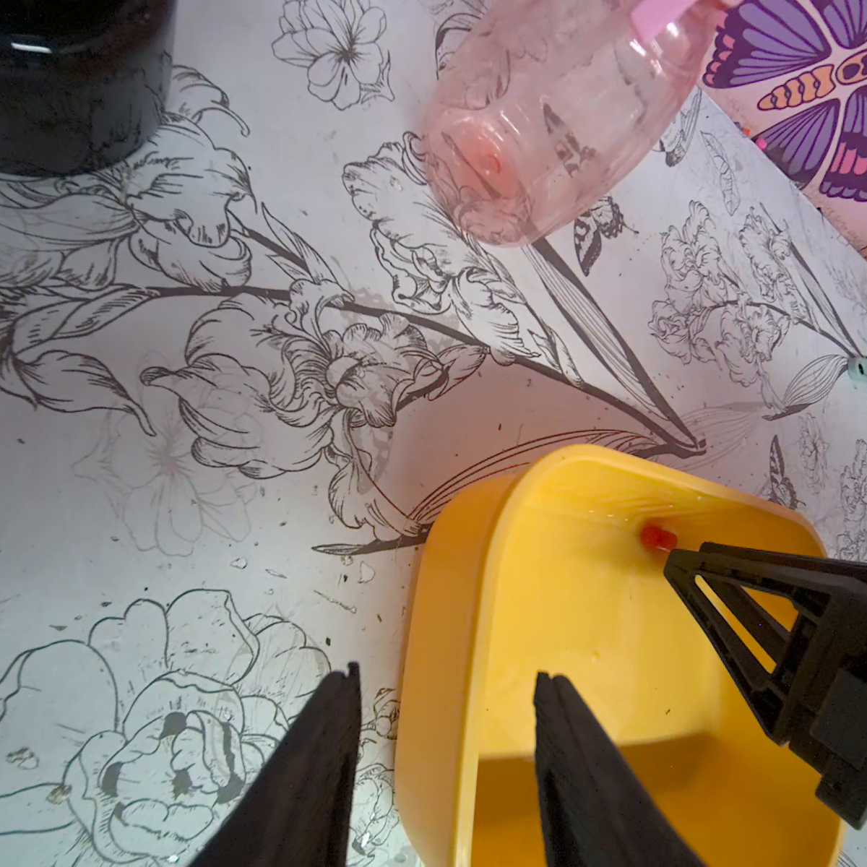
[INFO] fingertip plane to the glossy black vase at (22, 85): 0.083 m
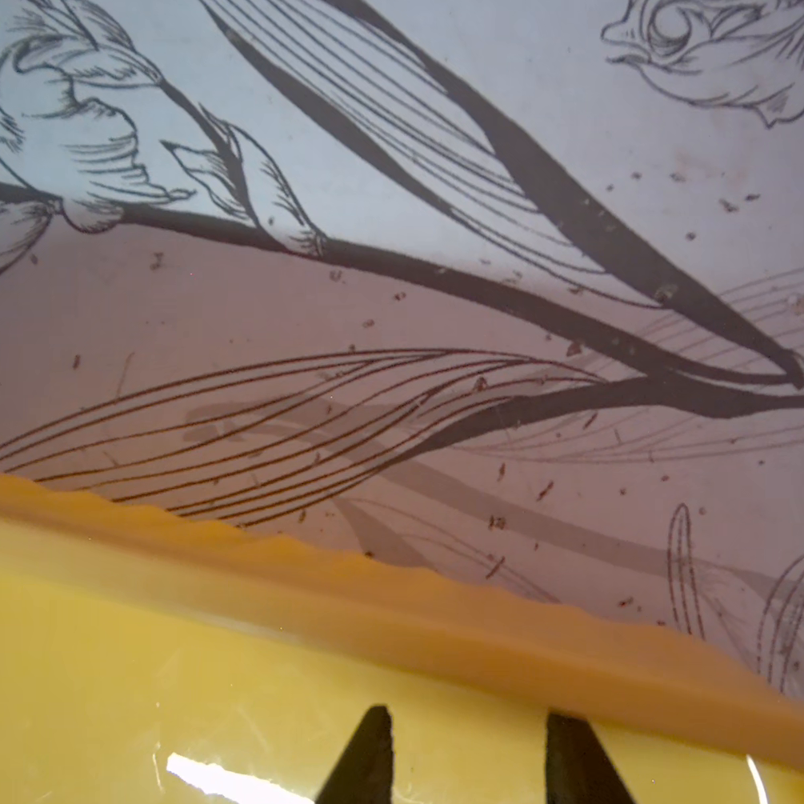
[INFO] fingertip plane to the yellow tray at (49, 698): 0.024 m
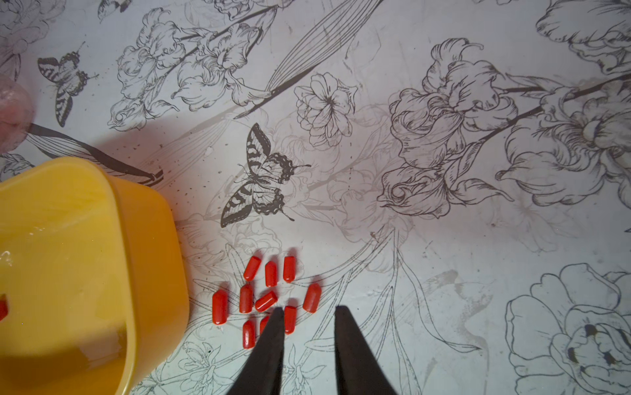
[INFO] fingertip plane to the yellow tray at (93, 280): 0.090 m
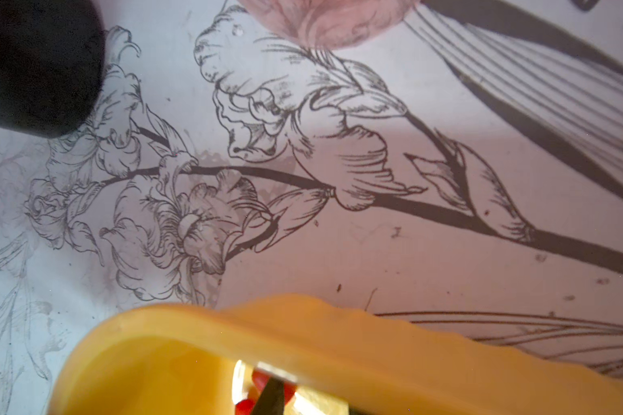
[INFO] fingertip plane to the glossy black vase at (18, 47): 0.091 m
